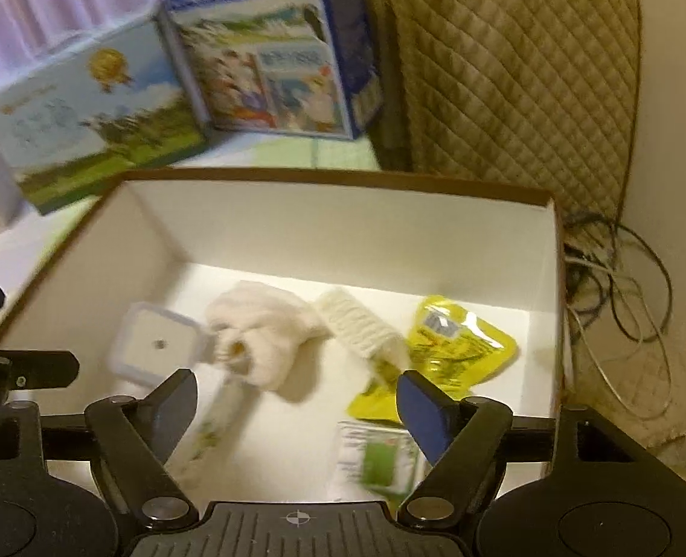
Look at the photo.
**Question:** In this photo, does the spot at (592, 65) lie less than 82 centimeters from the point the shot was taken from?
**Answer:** Yep

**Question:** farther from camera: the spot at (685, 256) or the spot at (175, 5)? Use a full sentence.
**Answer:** From the camera's viewpoint, the farther of the spot at (685, 256) and the spot at (175, 5) is the spot at (685, 256).

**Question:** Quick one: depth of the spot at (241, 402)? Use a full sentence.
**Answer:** In this image, the depth of the spot at (241, 402) is roughly 31.8 centimeters.

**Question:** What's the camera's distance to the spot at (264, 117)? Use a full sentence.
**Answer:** Measured from the camera, the spot at (264, 117) is 54.4 centimeters away.

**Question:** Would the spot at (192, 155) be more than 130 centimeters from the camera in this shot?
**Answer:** Nope

